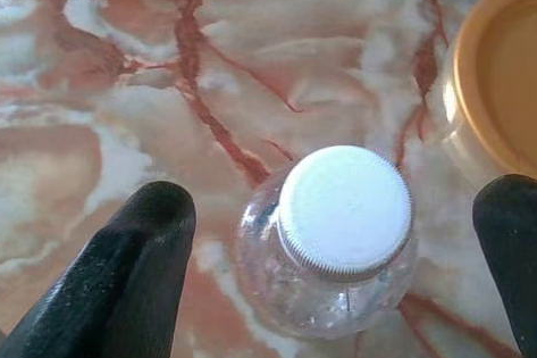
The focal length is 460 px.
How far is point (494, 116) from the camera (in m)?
0.203
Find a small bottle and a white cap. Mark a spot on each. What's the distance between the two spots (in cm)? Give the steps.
Small bottle: pixel (326, 247), depth ≈ 9.6 cm
White cap: pixel (345, 209), depth ≈ 9.9 cm
Offset in the image plane ≈ 0.9 cm
Depth offset = 9.9 - 9.6 = 0.3 cm
Total distance = sqrt(offset in the image plane^2 + depth offset^2) = sqrt(0.9^2 + 0.3^2) = 0.9 cm
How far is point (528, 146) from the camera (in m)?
0.201
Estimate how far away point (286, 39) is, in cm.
27.9
